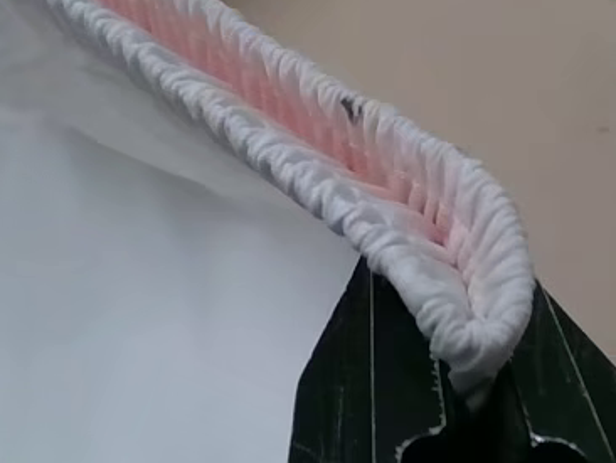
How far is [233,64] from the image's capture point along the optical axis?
0.096 meters

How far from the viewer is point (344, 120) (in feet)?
0.277

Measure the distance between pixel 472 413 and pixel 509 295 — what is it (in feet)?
0.040

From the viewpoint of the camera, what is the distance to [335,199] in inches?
2.85

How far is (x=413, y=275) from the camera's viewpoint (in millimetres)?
64

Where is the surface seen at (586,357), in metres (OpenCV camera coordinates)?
(0.027, 0.012, 0.062)

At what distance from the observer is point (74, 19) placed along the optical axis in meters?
0.097

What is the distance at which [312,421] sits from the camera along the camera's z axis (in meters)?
0.059

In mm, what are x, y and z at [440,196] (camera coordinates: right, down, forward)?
(15, -4, 75)

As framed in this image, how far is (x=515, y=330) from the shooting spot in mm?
61

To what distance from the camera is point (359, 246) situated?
0.229 ft

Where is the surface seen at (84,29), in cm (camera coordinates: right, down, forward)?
(-3.1, -2.8, 9.6)

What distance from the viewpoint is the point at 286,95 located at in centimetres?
8.9
